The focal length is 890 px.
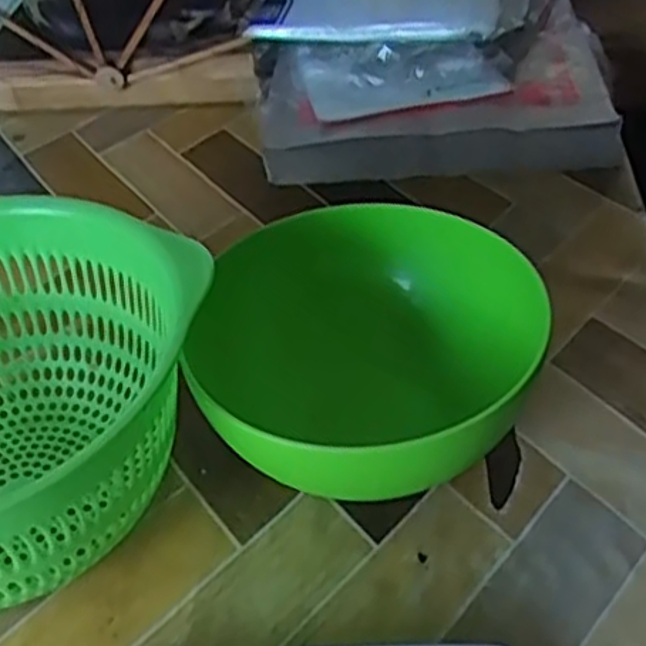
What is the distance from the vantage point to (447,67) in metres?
0.671

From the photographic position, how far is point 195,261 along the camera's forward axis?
421mm

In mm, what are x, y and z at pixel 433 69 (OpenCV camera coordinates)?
(83, -192, 671)

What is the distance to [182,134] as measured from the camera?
74.7 centimetres

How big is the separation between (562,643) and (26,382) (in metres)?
0.327

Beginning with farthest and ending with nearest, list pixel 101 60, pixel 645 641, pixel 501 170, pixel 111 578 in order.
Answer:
pixel 101 60, pixel 501 170, pixel 111 578, pixel 645 641

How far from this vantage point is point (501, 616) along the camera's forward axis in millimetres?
411

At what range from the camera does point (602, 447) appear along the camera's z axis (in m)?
0.480

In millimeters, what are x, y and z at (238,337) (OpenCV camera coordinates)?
(-46, 8, 494)

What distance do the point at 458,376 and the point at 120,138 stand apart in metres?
0.405

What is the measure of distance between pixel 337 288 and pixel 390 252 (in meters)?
0.035

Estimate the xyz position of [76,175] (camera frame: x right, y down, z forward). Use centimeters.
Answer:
(-19.4, -11.6, 71.6)

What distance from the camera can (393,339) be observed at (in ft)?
1.608

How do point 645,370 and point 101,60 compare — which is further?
point 101,60

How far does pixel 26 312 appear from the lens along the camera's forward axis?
515 millimetres

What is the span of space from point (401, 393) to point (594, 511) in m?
0.119

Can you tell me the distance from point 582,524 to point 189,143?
45.8cm

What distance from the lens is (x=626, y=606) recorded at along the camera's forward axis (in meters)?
0.408

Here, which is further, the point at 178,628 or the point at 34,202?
the point at 34,202

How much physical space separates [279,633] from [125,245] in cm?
20.8

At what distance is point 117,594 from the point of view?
434 millimetres

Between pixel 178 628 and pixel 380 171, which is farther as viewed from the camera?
pixel 380 171

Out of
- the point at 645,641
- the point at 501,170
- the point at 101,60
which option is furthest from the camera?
the point at 101,60
